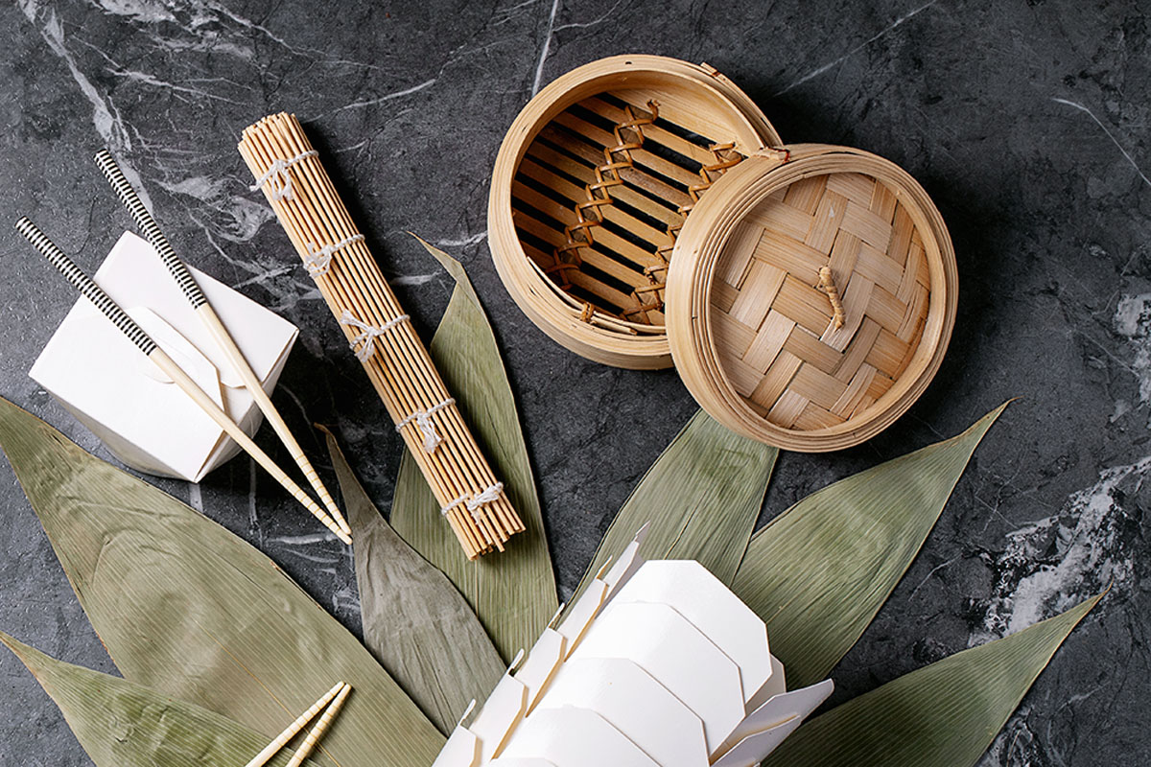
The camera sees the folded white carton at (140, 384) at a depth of 51.7 cm.
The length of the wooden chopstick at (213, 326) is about 21.2 cm.
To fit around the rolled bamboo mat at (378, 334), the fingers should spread 3.1 cm.
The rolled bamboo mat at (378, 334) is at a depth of 57.2 cm.
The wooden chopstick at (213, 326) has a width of 0.7 cm.
